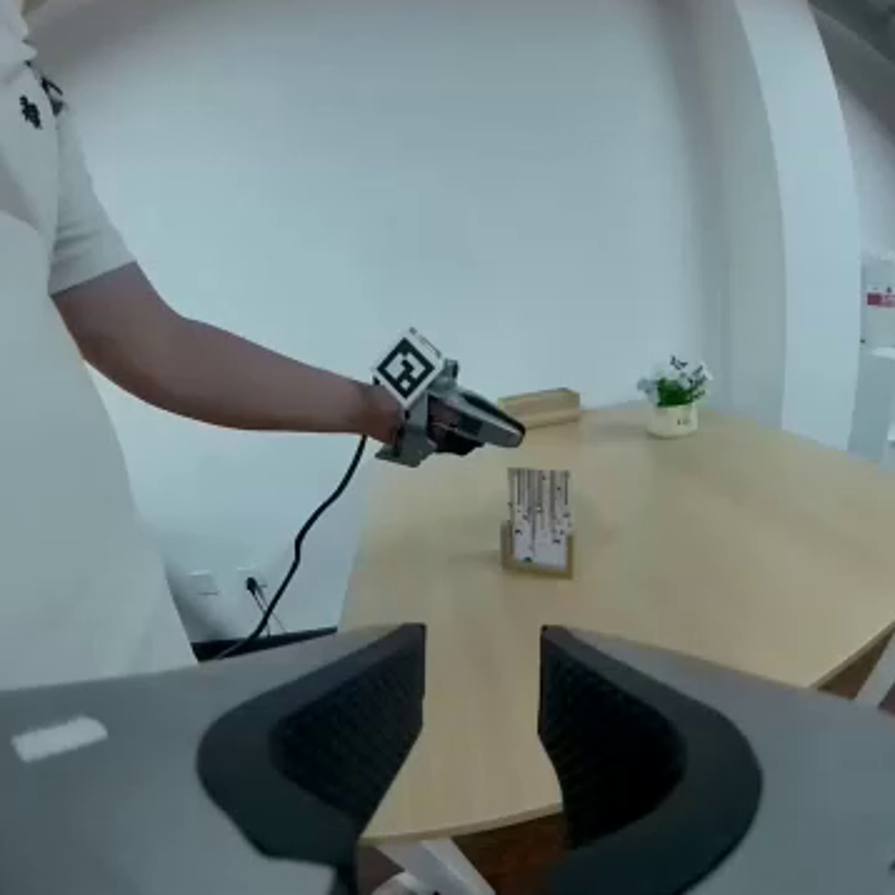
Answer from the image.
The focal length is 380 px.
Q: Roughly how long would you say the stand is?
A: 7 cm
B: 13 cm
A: B
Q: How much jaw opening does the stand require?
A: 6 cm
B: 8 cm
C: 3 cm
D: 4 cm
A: B
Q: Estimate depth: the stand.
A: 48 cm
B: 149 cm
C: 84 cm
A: A
